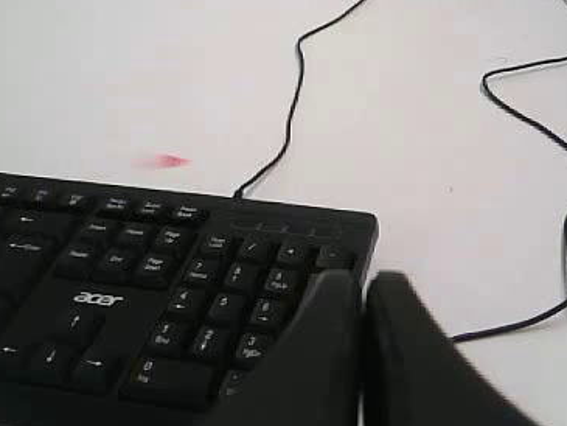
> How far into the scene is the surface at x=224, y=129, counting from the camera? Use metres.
0.496 m
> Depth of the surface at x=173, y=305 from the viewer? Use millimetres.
335 mm
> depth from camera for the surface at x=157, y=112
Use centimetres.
52.1 cm
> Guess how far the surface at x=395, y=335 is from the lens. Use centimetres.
9.5 cm
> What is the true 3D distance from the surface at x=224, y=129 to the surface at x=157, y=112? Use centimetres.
5.4 cm
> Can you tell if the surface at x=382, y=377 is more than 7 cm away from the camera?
yes
